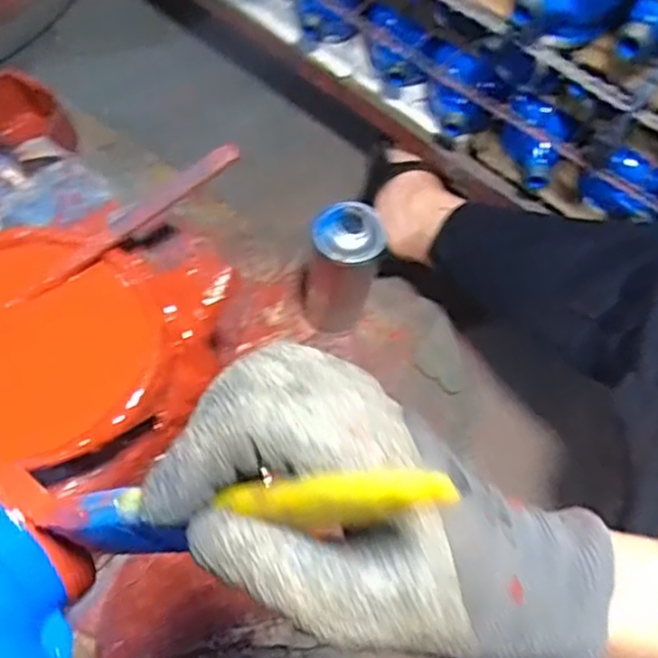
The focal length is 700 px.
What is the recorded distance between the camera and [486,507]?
0.715ft

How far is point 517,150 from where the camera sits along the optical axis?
0.75 m

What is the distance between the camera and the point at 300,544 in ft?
0.64

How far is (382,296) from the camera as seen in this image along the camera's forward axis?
0.78 meters

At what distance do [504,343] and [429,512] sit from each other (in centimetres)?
56.3

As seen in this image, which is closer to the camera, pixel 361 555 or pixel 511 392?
pixel 361 555

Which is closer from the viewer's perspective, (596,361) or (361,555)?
(361,555)

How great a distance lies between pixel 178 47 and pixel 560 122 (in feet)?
1.74

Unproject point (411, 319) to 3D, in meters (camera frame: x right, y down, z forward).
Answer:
(0.091, -0.010, 0.771)

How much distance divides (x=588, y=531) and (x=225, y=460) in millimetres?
129

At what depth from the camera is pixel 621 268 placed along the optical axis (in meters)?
0.50

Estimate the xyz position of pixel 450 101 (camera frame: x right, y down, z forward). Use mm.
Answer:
(127, -238, 737)

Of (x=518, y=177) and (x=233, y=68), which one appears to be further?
(x=233, y=68)

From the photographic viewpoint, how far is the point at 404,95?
0.79m

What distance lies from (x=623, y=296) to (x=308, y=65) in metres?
0.47

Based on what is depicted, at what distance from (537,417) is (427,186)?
269mm

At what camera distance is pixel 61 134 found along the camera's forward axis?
81.1cm

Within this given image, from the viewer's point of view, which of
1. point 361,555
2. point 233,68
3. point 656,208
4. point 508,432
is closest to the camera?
point 361,555

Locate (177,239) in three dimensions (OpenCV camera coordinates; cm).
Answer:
(-12.5, -7.4, 58.3)

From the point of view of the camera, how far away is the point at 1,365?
489 mm

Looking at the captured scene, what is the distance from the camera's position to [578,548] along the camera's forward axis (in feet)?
0.76

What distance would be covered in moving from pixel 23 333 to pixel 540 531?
39.8cm

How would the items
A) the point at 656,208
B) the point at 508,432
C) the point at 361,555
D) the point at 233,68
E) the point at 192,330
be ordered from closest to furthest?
the point at 361,555 < the point at 192,330 < the point at 656,208 < the point at 508,432 < the point at 233,68
